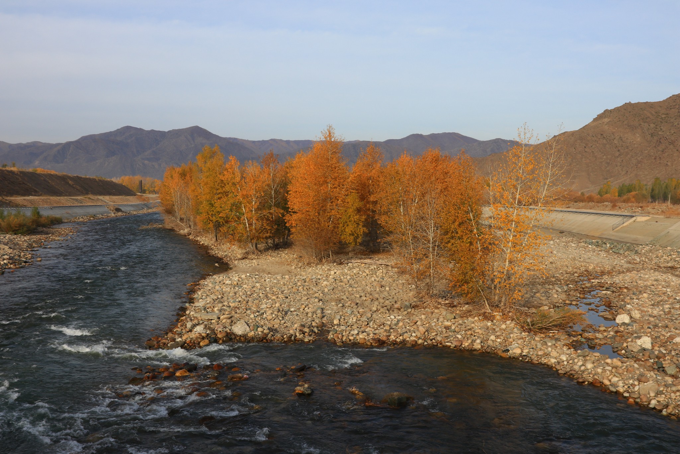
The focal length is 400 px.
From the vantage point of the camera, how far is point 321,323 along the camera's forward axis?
65.8 ft

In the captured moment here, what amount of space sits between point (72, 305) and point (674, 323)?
30802mm

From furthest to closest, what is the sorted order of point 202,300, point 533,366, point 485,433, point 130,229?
point 130,229
point 202,300
point 533,366
point 485,433

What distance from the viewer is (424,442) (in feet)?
36.8

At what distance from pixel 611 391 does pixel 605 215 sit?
57147 mm

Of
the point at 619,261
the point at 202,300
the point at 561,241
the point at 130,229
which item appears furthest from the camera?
the point at 130,229

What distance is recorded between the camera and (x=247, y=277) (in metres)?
28.5

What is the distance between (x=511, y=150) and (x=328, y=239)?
17584 mm

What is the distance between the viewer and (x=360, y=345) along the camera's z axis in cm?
1800

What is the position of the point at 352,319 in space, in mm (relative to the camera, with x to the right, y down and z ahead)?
(651, 4685, 20281)

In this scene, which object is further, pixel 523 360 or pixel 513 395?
pixel 523 360

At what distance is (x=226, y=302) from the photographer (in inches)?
902

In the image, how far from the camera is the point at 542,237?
60.5 feet

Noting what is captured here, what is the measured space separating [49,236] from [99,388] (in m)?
44.8

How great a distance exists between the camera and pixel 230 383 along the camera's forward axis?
47.0 feet

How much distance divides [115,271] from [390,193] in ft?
76.5

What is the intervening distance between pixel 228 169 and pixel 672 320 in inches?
1426

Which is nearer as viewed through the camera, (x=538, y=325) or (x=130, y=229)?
(x=538, y=325)

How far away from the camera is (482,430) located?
11781 mm

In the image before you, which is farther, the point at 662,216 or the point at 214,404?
the point at 662,216

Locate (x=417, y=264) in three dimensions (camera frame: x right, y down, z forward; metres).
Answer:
(4.47, 2.16, 22.88)

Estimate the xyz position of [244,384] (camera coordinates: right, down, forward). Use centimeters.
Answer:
(-345, 565, 1432)

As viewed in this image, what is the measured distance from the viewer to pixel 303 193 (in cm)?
3338
